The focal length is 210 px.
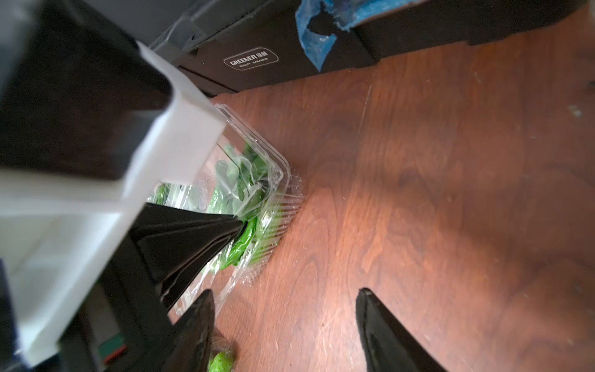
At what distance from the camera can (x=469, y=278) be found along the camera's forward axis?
4.48 inches

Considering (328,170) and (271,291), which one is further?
(271,291)

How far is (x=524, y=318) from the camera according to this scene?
0.100 m

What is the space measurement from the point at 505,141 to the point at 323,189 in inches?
4.46

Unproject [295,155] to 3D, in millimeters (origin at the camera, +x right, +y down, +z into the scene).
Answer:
(4, -26, 204)

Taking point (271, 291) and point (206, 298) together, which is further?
point (271, 291)

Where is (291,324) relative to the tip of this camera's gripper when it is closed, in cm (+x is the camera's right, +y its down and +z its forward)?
(0.0, 6.8, 9.4)

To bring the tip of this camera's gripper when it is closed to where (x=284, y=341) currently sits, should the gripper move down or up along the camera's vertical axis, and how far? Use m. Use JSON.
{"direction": "down", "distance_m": 0.085}

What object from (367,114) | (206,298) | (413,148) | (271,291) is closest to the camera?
(206,298)

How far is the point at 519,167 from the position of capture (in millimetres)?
105

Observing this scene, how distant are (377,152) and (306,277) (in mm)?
115

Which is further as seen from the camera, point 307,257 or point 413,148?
point 307,257

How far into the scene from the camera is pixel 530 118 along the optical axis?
0.104 m

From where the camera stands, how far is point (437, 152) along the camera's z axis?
129mm

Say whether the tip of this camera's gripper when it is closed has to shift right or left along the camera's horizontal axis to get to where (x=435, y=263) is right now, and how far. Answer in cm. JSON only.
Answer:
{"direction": "right", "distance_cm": 8.6}

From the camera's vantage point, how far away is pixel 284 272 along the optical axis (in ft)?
0.659

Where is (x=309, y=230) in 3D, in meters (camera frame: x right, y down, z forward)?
(0.017, 0.038, 0.186)

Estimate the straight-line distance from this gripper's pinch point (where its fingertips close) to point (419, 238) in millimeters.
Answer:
90

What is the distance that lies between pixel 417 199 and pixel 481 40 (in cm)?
8.9

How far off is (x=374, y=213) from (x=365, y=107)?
7.6 centimetres

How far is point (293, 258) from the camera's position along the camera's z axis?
19.5 centimetres

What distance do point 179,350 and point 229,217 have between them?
4.56 inches

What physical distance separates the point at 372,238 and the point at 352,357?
8.2cm

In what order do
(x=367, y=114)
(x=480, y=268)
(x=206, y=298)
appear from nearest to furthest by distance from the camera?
(x=206, y=298), (x=480, y=268), (x=367, y=114)

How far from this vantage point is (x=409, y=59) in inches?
5.65

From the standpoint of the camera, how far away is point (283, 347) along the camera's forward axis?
0.633 feet

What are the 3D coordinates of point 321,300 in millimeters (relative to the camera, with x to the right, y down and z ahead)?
(26, 90, 172)
